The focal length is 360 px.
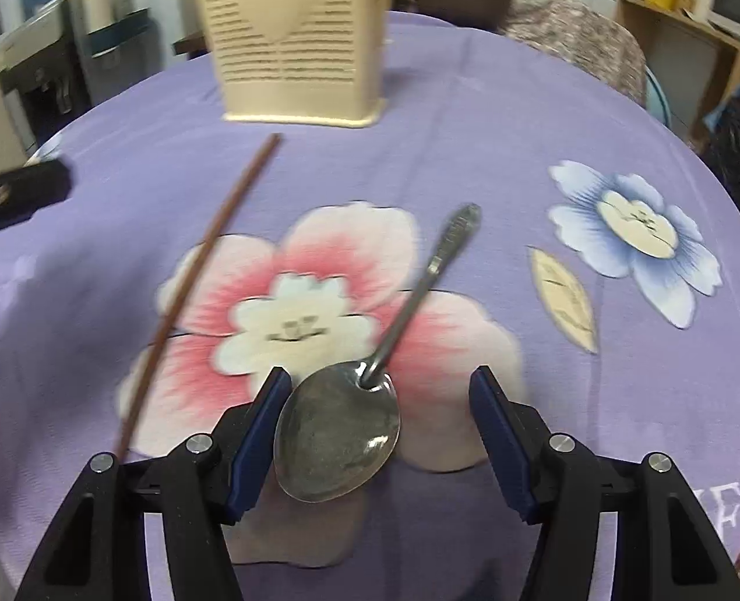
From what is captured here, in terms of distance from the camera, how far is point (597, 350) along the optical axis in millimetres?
132

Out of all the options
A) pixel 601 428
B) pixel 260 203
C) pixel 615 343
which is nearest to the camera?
pixel 601 428

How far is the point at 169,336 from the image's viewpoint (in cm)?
13.9

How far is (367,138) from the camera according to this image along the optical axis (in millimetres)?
230

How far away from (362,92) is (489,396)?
0.711 feet

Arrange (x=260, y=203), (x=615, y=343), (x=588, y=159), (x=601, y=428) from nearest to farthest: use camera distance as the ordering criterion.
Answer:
(x=601, y=428), (x=615, y=343), (x=260, y=203), (x=588, y=159)

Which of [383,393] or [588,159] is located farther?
[588,159]

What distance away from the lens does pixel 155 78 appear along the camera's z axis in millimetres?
375

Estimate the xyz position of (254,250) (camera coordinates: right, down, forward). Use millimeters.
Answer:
(-56, -24, 168)

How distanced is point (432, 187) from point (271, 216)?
0.300ft

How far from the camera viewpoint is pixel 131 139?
0.846ft

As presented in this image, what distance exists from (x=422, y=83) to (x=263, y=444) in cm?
33.3

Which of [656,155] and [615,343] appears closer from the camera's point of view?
[615,343]

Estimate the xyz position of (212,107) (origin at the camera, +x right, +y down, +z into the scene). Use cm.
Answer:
(-15.1, -17.9, 27.9)

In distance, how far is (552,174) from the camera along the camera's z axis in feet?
0.683

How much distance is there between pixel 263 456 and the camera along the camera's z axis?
8.8 centimetres

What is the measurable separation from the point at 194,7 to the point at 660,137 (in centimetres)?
109.1

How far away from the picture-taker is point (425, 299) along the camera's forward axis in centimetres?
15.0

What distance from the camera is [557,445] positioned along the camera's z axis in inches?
2.83

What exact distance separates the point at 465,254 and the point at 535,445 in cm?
10.6

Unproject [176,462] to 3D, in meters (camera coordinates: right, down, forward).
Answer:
(-0.045, 0.038, 0.068)

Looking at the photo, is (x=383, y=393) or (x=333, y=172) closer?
(x=383, y=393)

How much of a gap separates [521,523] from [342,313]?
0.106 metres
